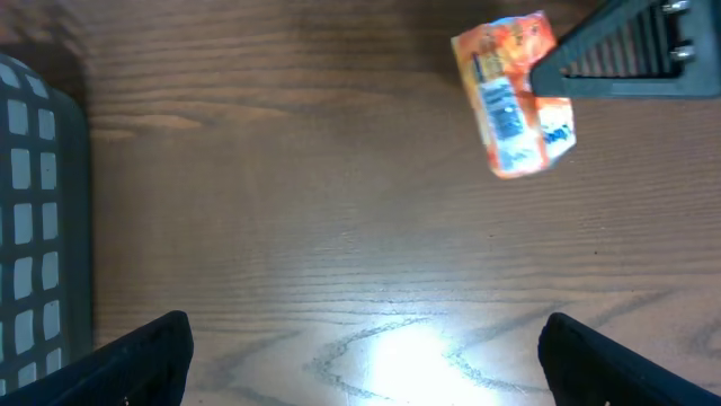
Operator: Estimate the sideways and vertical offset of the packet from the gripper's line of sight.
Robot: 0.081 metres to the right; 0.030 metres up
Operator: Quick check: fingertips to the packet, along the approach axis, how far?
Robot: 0.111 metres
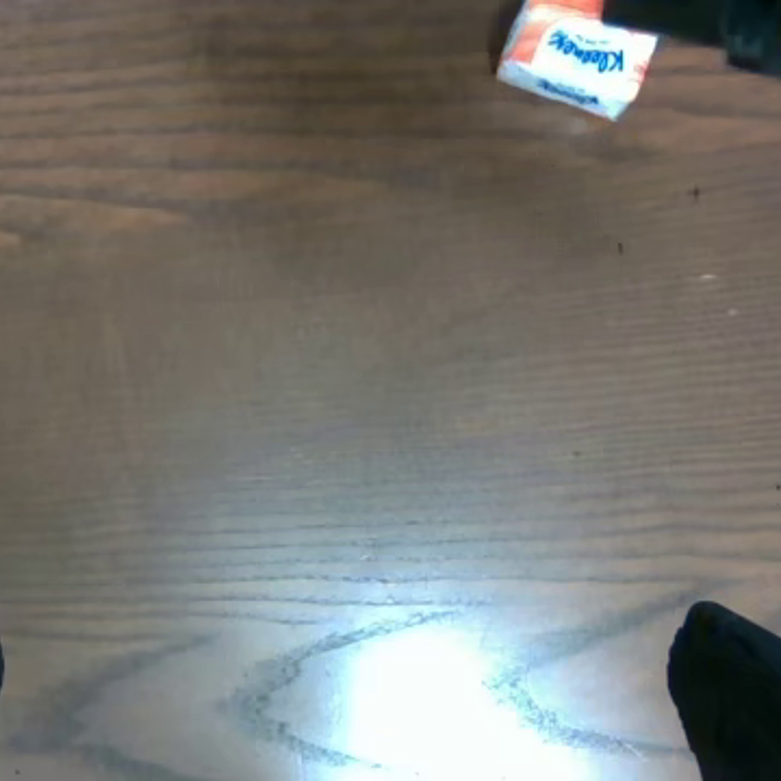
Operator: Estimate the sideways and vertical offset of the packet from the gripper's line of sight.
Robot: 0.092 metres to the right; 0.070 metres up
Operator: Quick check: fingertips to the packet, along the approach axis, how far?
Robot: 0.225 metres
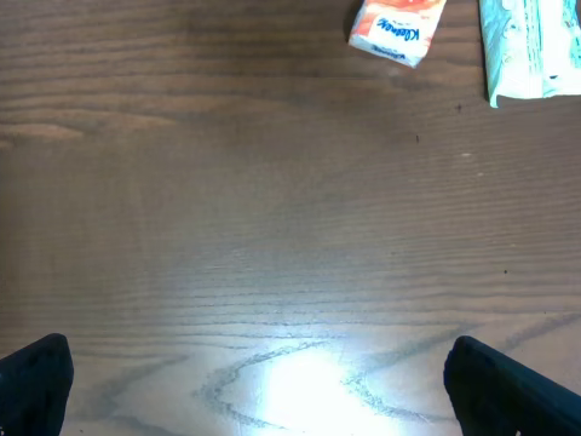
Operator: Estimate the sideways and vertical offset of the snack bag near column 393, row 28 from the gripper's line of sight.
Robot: 0.094 metres to the right; 0.072 metres up
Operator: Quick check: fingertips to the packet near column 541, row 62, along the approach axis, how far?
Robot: 0.220 metres
